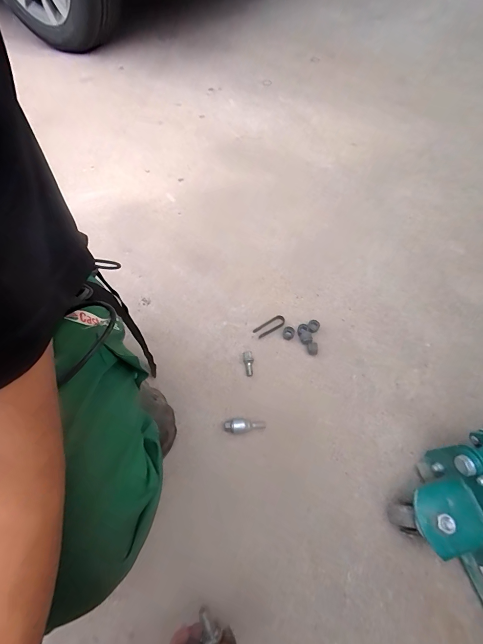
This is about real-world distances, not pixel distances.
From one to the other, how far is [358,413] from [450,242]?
0.56 metres

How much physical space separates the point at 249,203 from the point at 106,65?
1035 millimetres

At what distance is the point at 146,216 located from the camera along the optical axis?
0.87 m

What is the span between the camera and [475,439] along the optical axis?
446 mm

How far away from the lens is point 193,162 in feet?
3.26

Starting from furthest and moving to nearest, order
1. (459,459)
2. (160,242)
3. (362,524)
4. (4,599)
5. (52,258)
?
(160,242)
(362,524)
(459,459)
(52,258)
(4,599)

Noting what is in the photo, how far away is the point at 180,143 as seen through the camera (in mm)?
1048

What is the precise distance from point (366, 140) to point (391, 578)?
3.907 feet

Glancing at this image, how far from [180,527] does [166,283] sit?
0.52m

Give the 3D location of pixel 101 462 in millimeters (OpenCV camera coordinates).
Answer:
(-116, 116, 243)

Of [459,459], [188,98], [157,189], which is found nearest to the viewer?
[459,459]

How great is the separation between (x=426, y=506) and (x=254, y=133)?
45.26 inches

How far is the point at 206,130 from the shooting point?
1080 mm

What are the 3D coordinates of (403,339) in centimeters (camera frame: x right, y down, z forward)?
(35.9, 4.0, 65.3)

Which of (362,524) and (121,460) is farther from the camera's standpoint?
(362,524)

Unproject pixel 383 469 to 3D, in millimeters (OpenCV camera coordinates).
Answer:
(254, 266, 529)

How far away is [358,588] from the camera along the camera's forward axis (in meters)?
0.45

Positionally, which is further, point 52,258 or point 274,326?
point 274,326

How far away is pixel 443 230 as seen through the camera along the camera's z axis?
0.83 metres

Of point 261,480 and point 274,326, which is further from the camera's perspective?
point 274,326

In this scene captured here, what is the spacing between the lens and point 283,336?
658mm

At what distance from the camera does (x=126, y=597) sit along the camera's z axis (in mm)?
451

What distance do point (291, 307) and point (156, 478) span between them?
50.8 centimetres
